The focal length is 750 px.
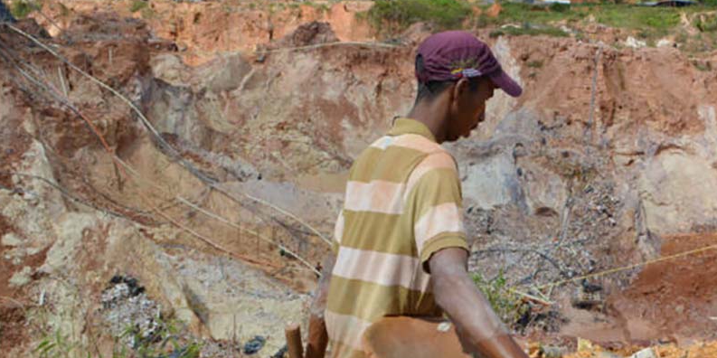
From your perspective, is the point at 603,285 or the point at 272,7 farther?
the point at 272,7

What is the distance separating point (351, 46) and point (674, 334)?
10.2 metres

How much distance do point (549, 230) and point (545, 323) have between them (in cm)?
270

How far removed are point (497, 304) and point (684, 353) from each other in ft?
5.58

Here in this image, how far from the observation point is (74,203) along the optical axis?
884 cm

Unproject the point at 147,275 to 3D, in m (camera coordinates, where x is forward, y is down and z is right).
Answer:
(7.46, 0.95, -2.05)

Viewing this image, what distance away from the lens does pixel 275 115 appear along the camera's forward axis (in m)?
16.1

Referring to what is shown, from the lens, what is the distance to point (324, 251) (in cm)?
1022

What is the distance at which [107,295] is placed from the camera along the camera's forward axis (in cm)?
719

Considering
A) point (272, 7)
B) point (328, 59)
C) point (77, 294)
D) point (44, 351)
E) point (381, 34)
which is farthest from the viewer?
point (272, 7)

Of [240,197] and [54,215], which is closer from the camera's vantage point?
[54,215]

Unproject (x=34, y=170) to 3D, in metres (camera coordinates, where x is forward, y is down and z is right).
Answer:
(8.88, -0.09, -3.69)

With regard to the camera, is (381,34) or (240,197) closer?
(240,197)

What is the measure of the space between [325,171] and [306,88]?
225 cm

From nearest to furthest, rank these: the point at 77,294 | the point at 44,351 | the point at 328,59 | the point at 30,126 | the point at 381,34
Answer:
the point at 44,351 → the point at 77,294 → the point at 30,126 → the point at 328,59 → the point at 381,34

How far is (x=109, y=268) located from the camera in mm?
7502

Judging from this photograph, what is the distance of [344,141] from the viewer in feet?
52.3

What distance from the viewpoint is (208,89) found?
16.2 metres

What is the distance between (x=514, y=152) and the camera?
12.1 metres

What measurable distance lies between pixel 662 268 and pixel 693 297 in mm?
889

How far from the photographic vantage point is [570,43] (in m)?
14.3

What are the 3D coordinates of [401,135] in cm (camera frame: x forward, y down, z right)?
(204, -12, 12)

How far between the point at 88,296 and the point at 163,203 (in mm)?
3686
